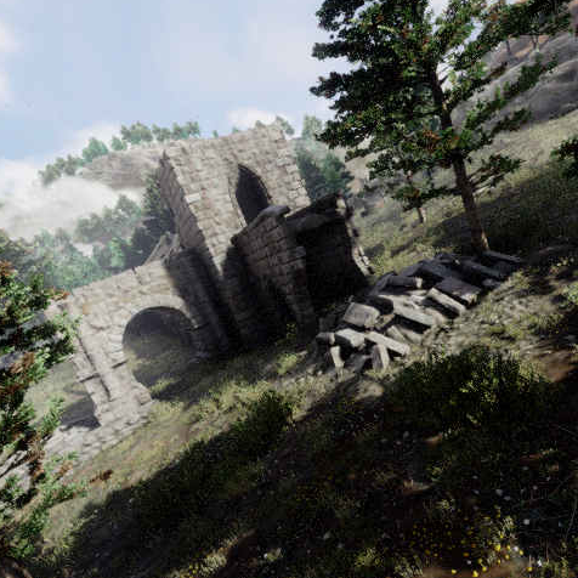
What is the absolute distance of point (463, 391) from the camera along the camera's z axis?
5723 mm

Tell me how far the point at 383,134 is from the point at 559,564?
43.7 ft

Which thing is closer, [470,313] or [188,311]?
[470,313]

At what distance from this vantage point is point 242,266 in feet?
63.1

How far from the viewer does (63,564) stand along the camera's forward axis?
9385 millimetres

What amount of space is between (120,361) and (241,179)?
43.3 ft

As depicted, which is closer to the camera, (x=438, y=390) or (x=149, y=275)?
(x=438, y=390)

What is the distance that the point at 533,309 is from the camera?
781 centimetres

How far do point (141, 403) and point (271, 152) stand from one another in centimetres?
1384

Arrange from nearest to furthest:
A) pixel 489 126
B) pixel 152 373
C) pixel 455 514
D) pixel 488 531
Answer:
pixel 488 531 → pixel 455 514 → pixel 152 373 → pixel 489 126

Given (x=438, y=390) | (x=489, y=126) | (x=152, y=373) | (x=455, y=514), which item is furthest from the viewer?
(x=489, y=126)

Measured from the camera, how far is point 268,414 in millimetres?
9847

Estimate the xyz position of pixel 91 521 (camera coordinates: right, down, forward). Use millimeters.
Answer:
(-5723, 6810, 11333)

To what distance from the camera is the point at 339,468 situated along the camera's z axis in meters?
6.40

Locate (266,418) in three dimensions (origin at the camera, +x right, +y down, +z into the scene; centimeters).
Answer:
(-60, 353, 1037)

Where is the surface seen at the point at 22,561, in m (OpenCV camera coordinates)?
(-7.66, 7.90, 11.31)

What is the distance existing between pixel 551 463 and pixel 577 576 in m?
1.36

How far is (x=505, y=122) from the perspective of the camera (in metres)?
11.6

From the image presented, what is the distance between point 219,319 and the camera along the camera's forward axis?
68.8ft

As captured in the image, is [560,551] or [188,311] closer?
[560,551]

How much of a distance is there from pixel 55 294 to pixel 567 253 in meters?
11.6

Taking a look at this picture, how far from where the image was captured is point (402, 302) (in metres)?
10.7

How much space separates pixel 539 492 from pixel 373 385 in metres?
4.54
